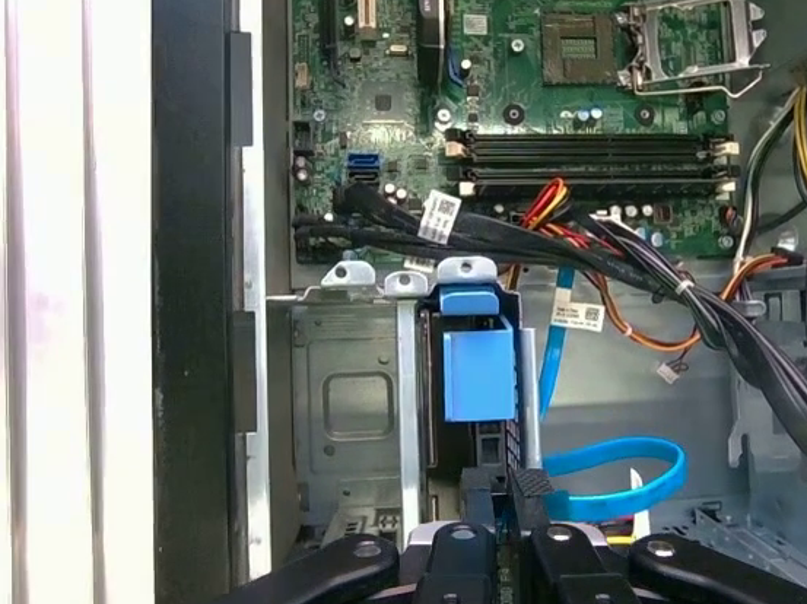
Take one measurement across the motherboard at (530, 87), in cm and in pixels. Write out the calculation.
Physical size ≈ 22.8 cm
Endpoints: (292, 87), (707, 87)
Apparent size = 707 − 292 = 415 px
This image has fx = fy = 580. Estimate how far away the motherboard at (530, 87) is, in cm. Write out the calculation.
Depth = focal length × physical size / apparent size = 580 × 22.8 / 415 = 31.9 cm
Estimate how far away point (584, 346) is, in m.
0.33
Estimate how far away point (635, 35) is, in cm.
32.5
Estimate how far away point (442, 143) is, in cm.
31.4
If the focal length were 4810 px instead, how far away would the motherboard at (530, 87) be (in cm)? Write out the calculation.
Depth = focal length × physical size / apparent size = 4810 × 22.8 / 415 = 264.3 cm
